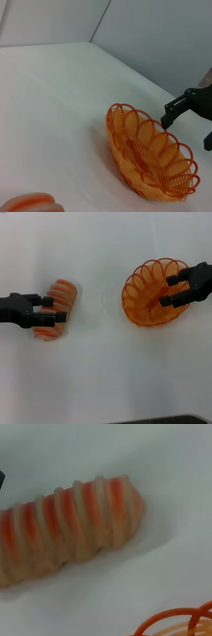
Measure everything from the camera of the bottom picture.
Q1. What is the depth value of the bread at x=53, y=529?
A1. I'd say 38.0 cm.

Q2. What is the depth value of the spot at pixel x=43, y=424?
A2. I'd say 54.0 cm.

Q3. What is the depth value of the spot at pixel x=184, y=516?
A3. I'd say 38.6 cm.

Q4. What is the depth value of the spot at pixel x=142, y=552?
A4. I'd say 37.5 cm.

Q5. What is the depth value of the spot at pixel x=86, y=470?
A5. I'd say 46.1 cm.

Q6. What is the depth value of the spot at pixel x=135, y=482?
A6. I'd say 43.0 cm.

